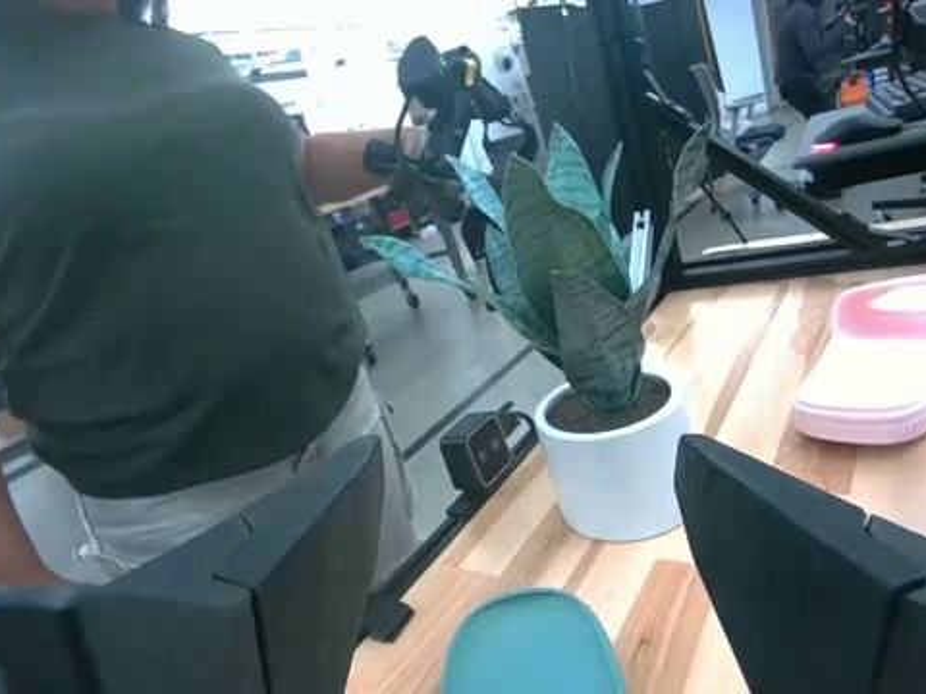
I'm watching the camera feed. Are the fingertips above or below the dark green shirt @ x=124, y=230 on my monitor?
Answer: Below
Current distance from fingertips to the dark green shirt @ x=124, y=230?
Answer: 0.448 m
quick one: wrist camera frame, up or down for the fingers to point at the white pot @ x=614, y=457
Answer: Down
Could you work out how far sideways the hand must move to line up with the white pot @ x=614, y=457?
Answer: Right: 0.070 m
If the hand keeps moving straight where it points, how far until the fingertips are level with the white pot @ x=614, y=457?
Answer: 0.218 m
